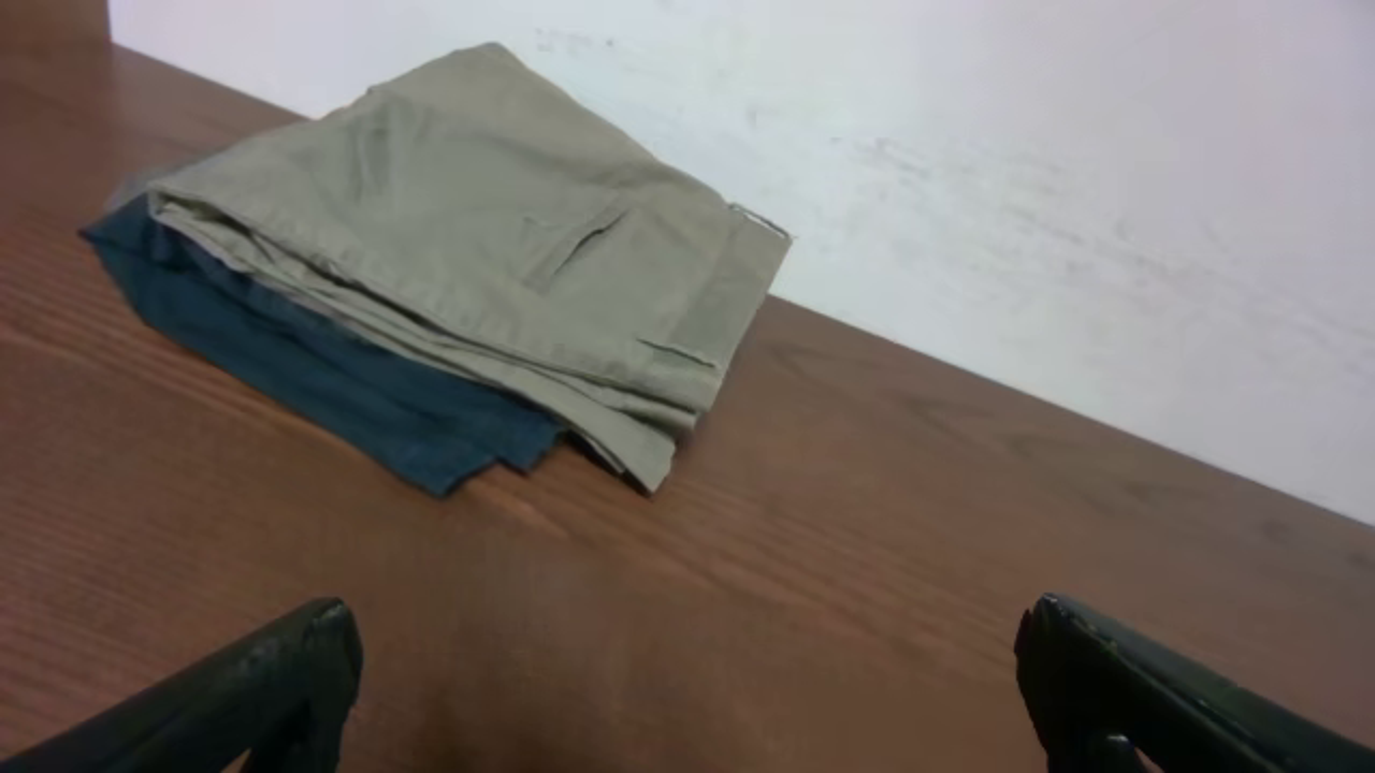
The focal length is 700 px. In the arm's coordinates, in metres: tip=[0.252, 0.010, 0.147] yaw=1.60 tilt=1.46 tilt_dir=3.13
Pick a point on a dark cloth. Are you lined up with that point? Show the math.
Dark cloth: at (432, 421)
Where the gripper would land if it went straight down: below the image
Offset right in the image ≈ -0.073 m
Offset up in the image ≈ 0.195 m
Image right, in the arm's axes = (cos(yaw), sin(yaw)) = (cos(1.60), sin(1.60)) = (-0.029, 1.000)
Image up, in the arm's axes = (-sin(yaw), cos(yaw)) = (-1.000, -0.029)
Move = offset right * image right + offset up * image up = -0.073 * (-0.029, 1.000) + 0.195 * (-1.000, -0.029) = (-0.193, -0.079) m
Goal = tip + move = (0.252, 0.010) + (-0.193, -0.079) = (0.059, -0.069) m
Distance to move = sqrt((-0.193)^2 + (-0.079)^2) = 0.209 m
Lined up (within 0.02 m)? 0.209 >= 0.02, so no
